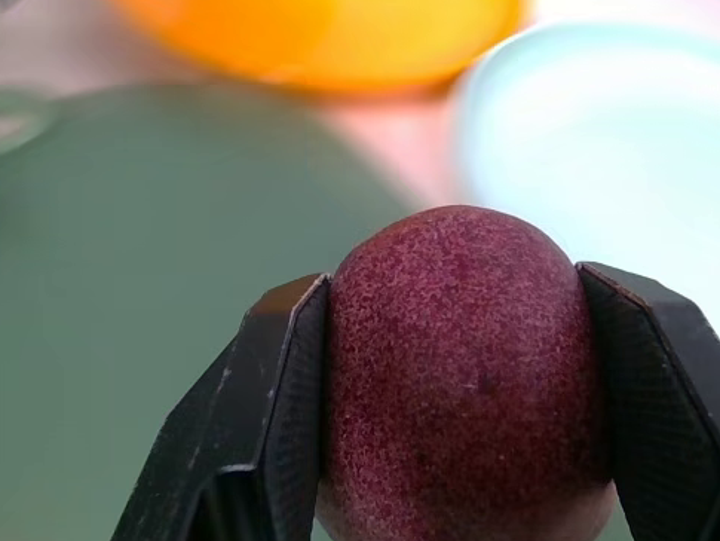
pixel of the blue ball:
Not in frame
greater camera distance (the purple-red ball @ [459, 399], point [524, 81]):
point [524, 81]
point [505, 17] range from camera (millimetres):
277
